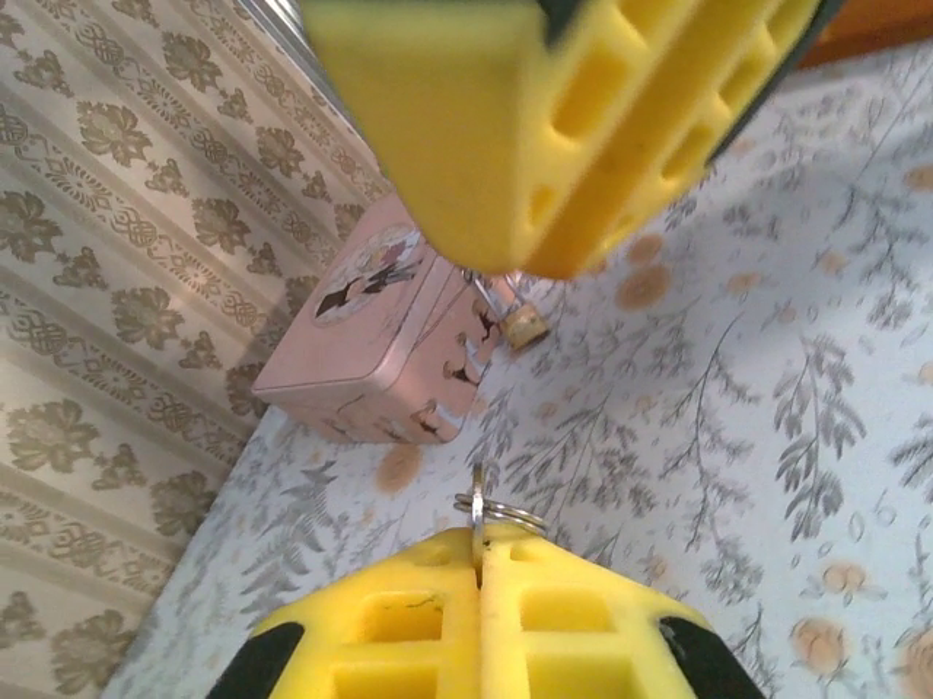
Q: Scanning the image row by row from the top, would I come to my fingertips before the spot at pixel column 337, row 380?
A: No
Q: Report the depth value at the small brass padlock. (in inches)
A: ~16.3 inches
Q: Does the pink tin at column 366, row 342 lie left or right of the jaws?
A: Left
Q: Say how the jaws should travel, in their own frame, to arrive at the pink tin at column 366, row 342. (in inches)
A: Left 3.0 inches, then down 3.8 inches, then forward 11.4 inches
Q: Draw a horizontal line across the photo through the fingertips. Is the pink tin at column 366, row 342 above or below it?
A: Above
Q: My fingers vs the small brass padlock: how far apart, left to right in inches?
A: Right 1.4 inches
